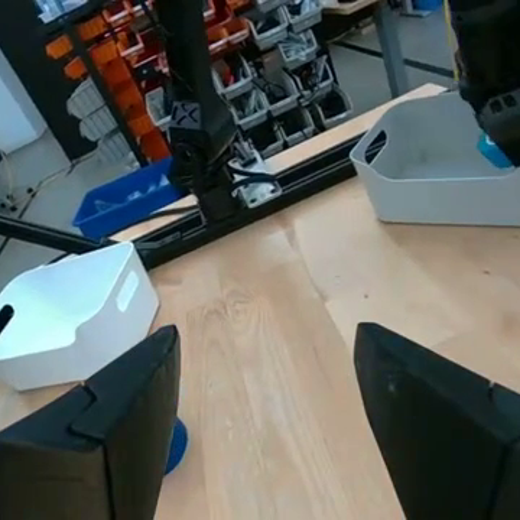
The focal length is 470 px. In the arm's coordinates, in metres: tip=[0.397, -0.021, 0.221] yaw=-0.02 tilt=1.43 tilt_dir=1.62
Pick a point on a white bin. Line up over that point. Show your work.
White bin: at (61, 354)
Going straight down, the gripper lands: below the picture
Gap right in the picture ≈ -0.262 m
Gap up in the picture ≈ 0.281 m
Picture right, in the arm's axes = (cos(yaw), sin(yaw)) = (cos(-0.02), sin(-0.02)) = (1.000, -0.020)
Picture up, in the arm's axes = (-sin(yaw), cos(yaw)) = (0.020, 1.000)
Move = gap right * picture right + gap up * picture up = -0.262 * (1.000, -0.020) + 0.281 * (0.020, 1.000) = (-0.256, 0.286) m
Goal = tip + move = (0.397, -0.021) + (-0.256, 0.286) = (0.141, 0.265) m
Length of the move = sqrt((-0.256)^2 + 0.286^2) = 0.384 m
Lined up to begin with (within 0.02 m)? 0.384 >= 0.02, so no
